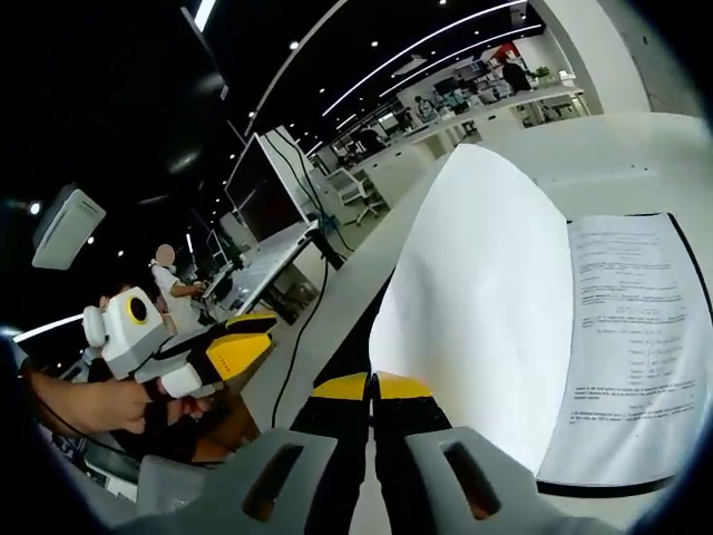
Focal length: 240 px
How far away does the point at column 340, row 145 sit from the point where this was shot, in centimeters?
about 498.9cm
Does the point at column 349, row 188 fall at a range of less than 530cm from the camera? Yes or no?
yes
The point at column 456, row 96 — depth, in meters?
about 3.937m
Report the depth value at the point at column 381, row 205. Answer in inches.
about 126.4in
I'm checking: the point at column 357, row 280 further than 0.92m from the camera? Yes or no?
no
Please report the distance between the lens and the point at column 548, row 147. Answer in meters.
about 0.427m
